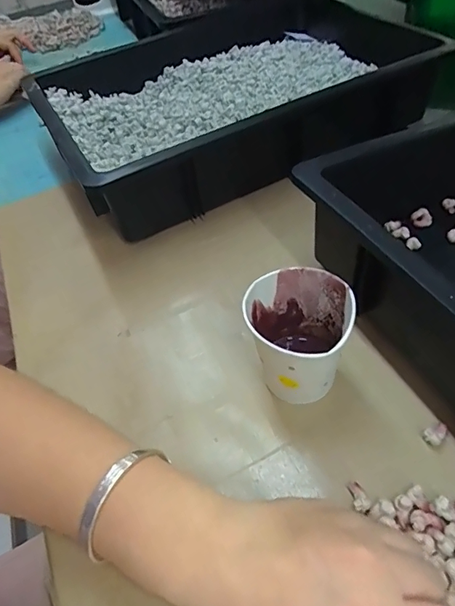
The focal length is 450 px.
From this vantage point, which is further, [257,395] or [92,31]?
[92,31]

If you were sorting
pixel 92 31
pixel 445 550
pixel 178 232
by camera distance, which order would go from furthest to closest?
pixel 92 31 > pixel 178 232 > pixel 445 550

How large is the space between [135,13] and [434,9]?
57.5 centimetres

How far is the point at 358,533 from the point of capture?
216 mm

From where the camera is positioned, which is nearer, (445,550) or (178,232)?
(445,550)

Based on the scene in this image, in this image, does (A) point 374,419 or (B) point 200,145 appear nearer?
(A) point 374,419

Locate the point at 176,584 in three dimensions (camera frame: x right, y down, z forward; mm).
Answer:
(-23, 129, 208)

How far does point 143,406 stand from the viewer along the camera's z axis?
344 mm

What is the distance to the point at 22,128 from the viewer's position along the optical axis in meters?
0.655

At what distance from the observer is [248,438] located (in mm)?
322

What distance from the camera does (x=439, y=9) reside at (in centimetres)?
73.3

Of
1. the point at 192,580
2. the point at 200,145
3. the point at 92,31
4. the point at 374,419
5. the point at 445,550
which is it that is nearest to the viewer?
the point at 192,580

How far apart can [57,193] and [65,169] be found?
0.190 ft

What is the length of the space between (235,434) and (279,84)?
439 mm

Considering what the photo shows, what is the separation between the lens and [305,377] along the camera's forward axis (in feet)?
0.972

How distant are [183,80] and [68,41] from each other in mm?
417

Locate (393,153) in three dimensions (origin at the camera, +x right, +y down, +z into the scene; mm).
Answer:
(138, -124, 366)

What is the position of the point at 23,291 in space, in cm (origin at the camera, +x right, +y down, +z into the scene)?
(-20.3, -1.1, 44.5)

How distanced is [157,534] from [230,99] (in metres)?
0.514

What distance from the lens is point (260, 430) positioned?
0.325 m

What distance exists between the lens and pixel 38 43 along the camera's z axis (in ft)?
2.789

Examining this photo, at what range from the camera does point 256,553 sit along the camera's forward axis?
20.8cm

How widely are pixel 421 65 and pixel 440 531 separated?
0.447 metres
